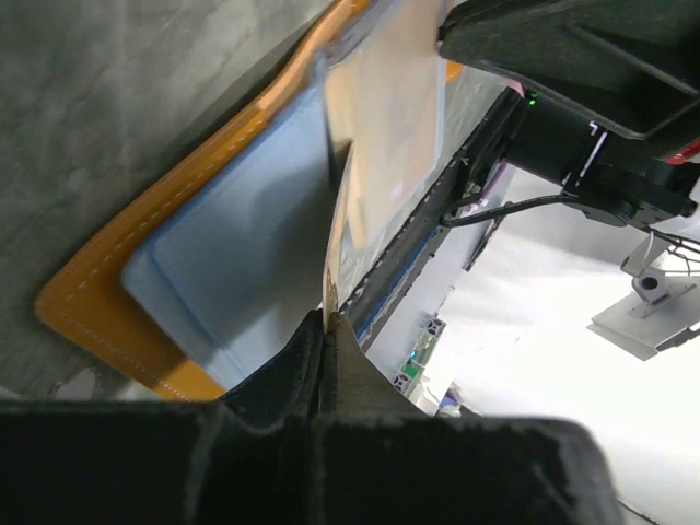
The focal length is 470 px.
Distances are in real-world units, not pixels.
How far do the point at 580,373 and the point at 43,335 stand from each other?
1416mm

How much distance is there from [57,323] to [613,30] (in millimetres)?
163

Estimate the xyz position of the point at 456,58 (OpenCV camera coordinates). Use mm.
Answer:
(35, -67, 154)

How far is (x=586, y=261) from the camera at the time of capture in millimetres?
1110

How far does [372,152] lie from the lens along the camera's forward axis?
6.15 inches

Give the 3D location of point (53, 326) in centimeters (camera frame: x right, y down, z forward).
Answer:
(-5.3, 1.1, 8.3)

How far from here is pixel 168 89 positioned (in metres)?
0.085

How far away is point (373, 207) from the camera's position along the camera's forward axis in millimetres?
176

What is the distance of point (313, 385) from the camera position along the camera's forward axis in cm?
8.8

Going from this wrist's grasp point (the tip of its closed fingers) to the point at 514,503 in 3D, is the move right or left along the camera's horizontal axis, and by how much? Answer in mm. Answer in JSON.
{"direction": "right", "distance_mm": 17}

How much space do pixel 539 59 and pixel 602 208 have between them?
0.823ft

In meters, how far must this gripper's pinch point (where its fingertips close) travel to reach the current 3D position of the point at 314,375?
0.057

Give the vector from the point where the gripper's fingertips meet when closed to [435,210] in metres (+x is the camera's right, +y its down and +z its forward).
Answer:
(0.071, -0.057, 0.205)

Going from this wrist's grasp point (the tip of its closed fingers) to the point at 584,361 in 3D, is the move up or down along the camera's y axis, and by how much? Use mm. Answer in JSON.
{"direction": "down", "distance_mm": 246}

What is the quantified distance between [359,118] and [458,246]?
1.656 feet

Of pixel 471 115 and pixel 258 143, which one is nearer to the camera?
pixel 258 143

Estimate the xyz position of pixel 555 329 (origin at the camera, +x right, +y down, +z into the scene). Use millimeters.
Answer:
(554, 182, 1272)

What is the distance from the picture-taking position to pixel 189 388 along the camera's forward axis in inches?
5.29

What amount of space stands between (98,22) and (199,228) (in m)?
0.042

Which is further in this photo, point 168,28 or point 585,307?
point 585,307

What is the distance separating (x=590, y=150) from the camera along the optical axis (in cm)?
37.8

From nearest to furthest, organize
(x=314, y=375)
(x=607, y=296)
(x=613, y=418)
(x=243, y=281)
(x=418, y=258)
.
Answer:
1. (x=314, y=375)
2. (x=243, y=281)
3. (x=418, y=258)
4. (x=607, y=296)
5. (x=613, y=418)

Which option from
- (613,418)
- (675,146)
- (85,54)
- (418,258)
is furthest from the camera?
(613,418)

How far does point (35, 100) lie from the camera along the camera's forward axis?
65 mm

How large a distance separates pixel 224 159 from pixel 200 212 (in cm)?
1.2

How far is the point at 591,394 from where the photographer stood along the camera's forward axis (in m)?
1.293

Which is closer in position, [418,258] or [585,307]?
[418,258]
